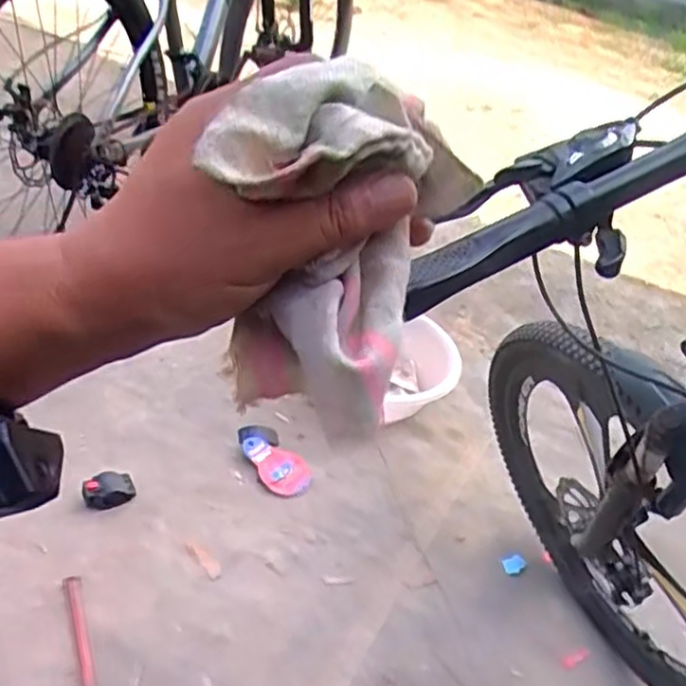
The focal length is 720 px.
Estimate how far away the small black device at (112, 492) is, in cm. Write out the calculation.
Endpoints: (81, 490), (136, 490)
Real size ≈ 8.0 cm
Apparent size = 136 - 81 = 55 px
Distance from the camera = focal length · real size / apparent size = 720 · 8.0 / 55 = 104.7 cm
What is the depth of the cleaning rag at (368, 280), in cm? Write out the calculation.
Endpoints: (214, 117), (380, 422)
Real size ≈ 13.1 cm
Apparent size = √((380 - 214)² + (422 - 117)²) = 347 px
Distance from the camera = focal length · real size / apparent size = 720 · 13.1 / 347 = 27.2 cm
